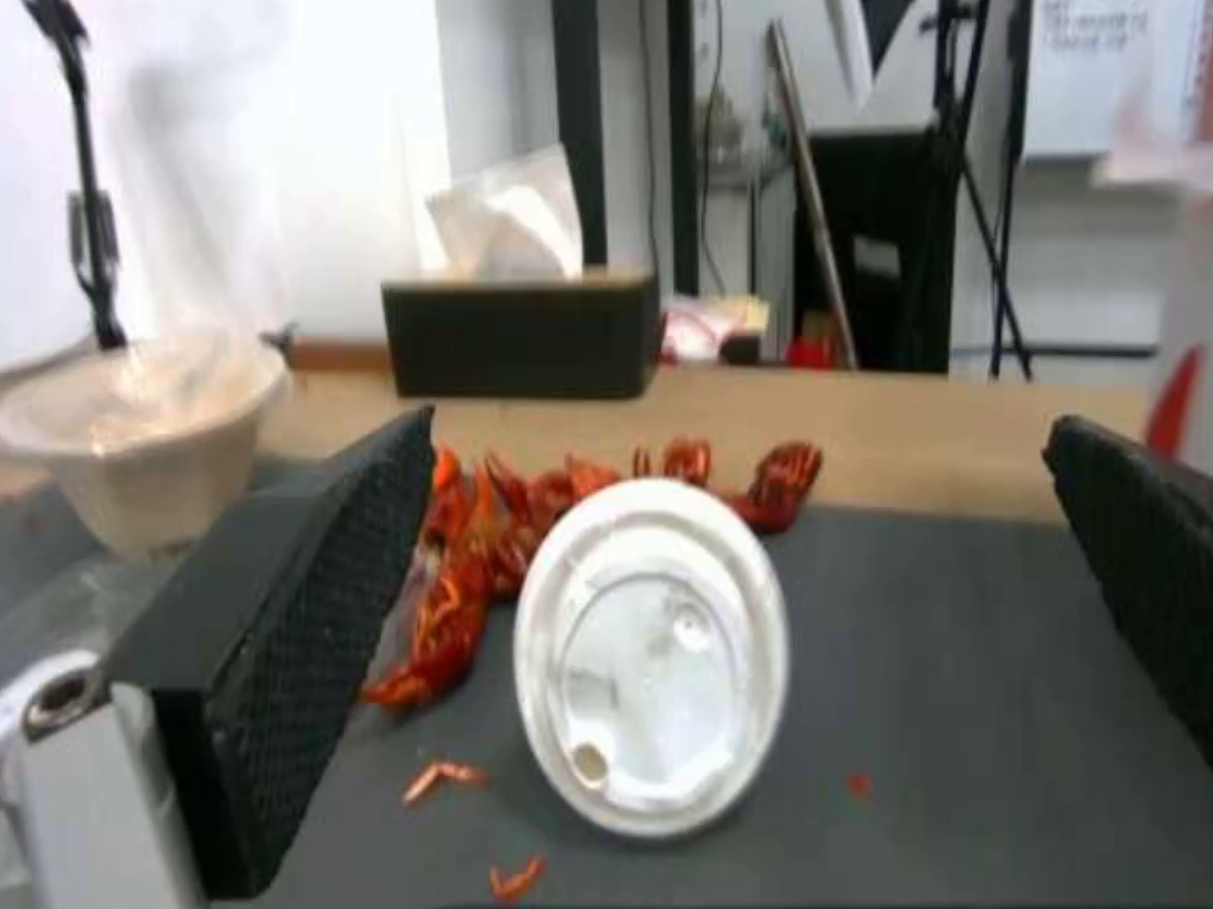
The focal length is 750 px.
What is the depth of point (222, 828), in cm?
7.2
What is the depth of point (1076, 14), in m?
2.155
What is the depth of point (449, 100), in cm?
73.9
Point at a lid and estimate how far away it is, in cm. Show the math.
Position in the image: (653, 650)
Edge pixels: (512, 658), (790, 658)
Apparent size = 790 - 512 = 278 px
Real size ≈ 9.0 cm
Distance from the camera = focal length · real size / apparent size = 750 · 9.0 / 278 = 24.3 cm
